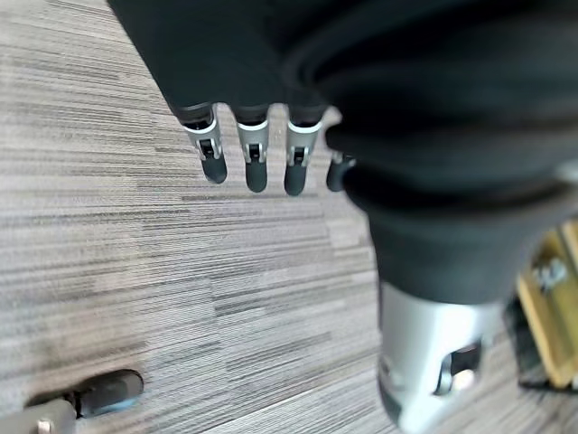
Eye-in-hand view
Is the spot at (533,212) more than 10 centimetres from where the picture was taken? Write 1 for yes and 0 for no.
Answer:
0
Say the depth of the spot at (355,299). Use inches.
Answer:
Around 30.9 inches.
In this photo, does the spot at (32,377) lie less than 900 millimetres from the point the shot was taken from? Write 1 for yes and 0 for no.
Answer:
1
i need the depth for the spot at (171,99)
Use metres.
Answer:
Around 0.086 metres.
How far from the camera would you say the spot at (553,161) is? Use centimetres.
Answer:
Around 4.6 centimetres.
